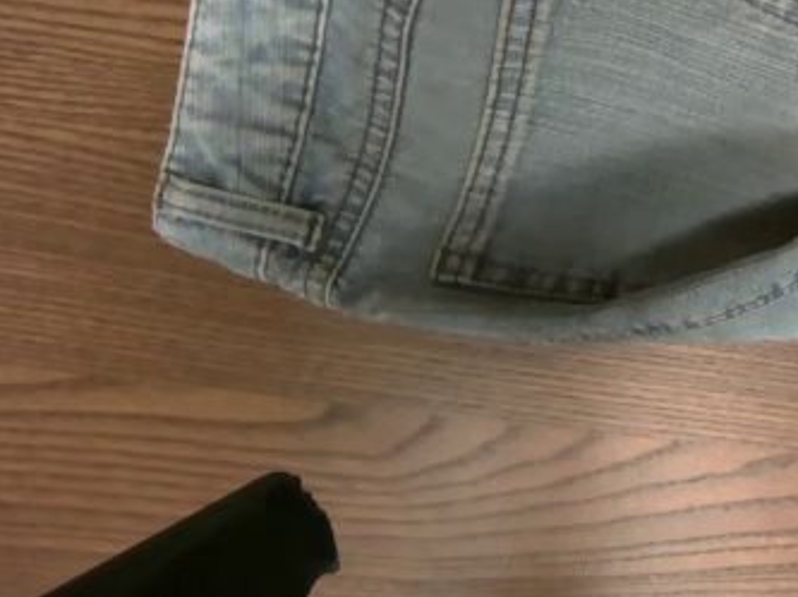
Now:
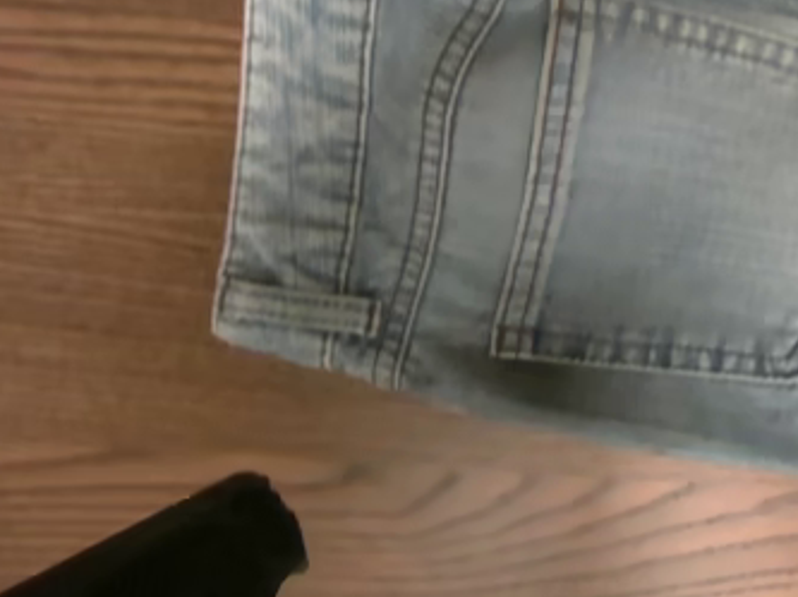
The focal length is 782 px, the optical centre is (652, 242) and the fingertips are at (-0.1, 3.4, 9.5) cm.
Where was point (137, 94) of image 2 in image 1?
[126, 8]
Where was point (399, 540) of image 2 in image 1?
[378, 483]
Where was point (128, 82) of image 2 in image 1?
out of view
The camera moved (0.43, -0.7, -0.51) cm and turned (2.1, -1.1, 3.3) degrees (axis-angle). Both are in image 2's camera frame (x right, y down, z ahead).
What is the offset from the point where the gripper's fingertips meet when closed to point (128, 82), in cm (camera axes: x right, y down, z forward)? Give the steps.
In image 1: out of view, so can't triangulate
Depth ~ 26.3 cm
Right of the camera ~ -17.9 cm
Down from the camera ~ -5.4 cm
Offset = (right, down, depth) - fingertips = (-17.9, -5.4, 26.3) - (-0.1, 3.4, 9.5) = (-17.8, -8.8, 16.8) cm
Would closing now pinch that exact spot? no
